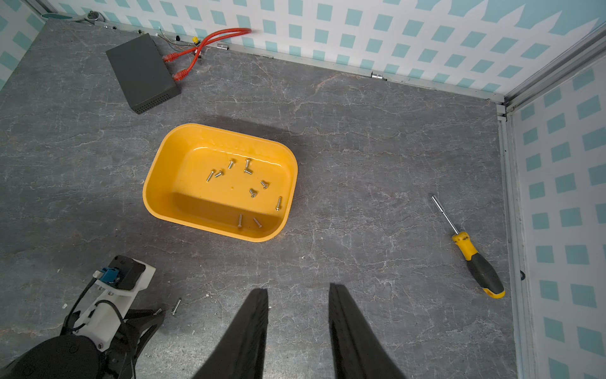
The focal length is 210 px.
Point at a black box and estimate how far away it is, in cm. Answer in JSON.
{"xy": [148, 86], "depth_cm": 44.9}
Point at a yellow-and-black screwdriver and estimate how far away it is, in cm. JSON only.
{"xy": [483, 271], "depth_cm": 36.2}
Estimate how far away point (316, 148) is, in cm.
44.8
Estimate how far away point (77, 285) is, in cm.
36.8
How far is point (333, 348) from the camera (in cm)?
7.2
